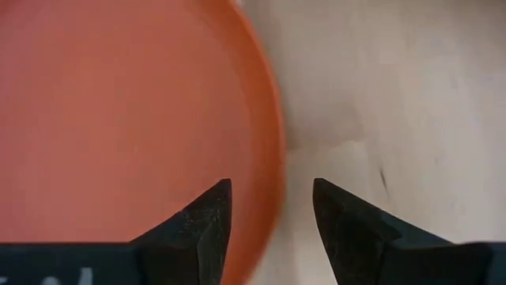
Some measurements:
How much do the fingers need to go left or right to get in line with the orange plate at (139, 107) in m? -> Around 0.070 m left.
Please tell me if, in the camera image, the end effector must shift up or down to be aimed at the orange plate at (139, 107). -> Move the hand up.
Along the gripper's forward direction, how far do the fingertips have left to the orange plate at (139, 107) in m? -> About 0.038 m along the axis.
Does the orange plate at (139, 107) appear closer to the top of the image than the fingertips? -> Yes.
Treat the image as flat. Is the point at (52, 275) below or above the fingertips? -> The point at (52, 275) appears below the fingertips in the image.
